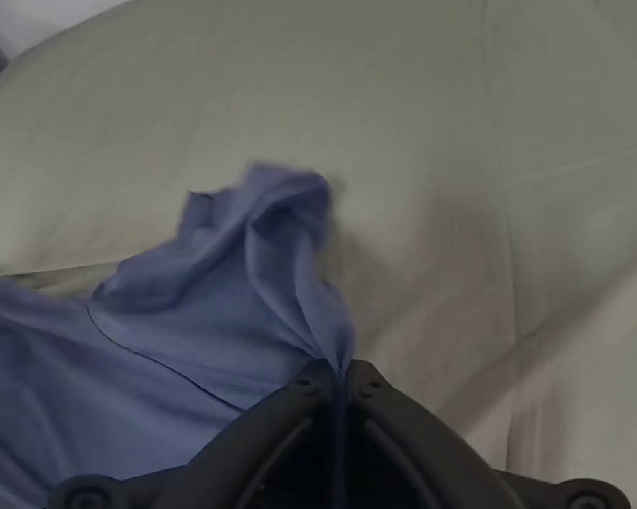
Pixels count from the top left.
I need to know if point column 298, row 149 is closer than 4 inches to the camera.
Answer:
No
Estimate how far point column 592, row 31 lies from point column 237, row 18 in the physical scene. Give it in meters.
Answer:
0.442 meters
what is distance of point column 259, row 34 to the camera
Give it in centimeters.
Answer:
36.1 centimeters
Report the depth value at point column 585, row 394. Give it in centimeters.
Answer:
14.3 centimeters
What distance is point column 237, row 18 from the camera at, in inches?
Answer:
15.8 inches
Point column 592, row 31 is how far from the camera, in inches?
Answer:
9.1 inches
